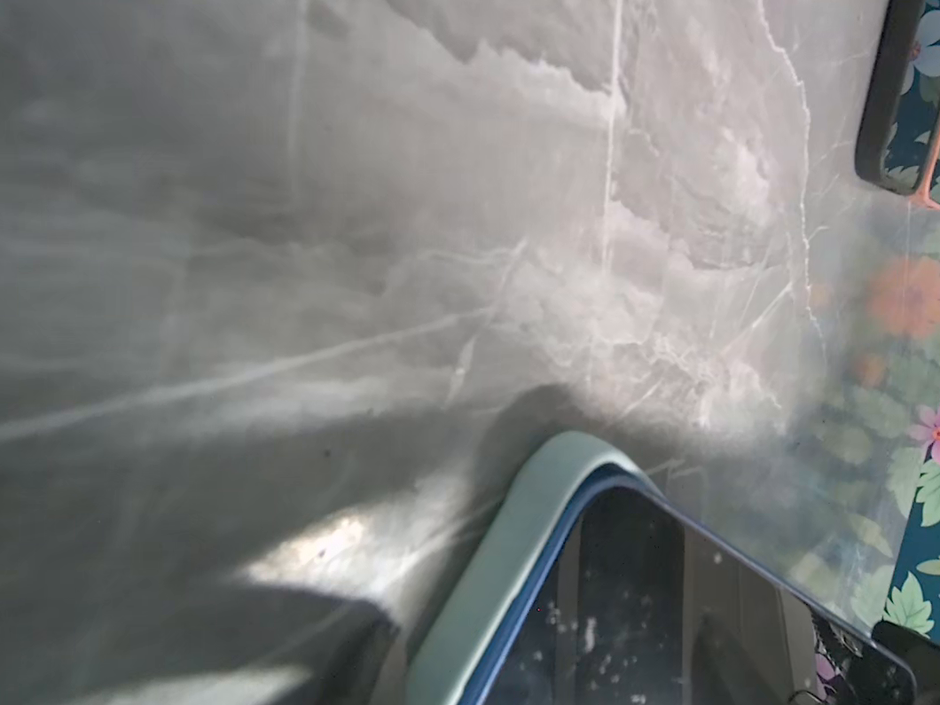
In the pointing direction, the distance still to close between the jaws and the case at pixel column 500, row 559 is 1 centimetre.
